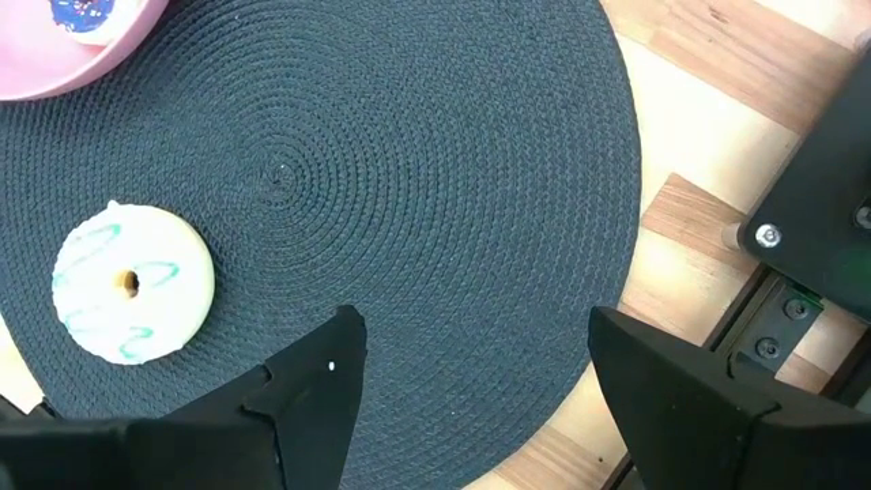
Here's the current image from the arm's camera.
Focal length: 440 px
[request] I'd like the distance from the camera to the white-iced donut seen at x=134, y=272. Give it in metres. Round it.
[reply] Around 0.23 metres
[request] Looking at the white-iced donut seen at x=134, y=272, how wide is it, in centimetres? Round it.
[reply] Around 8 centimetres
